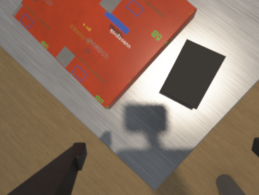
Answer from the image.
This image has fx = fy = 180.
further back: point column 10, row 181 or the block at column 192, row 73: point column 10, row 181
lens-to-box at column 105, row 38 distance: 19.4 cm
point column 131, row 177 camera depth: 103.9 cm
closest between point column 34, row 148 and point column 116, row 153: point column 116, row 153
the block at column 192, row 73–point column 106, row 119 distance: 11.1 cm
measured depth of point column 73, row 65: 20.2 cm
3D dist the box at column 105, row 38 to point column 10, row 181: 140.4 cm
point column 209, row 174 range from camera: 95.9 cm
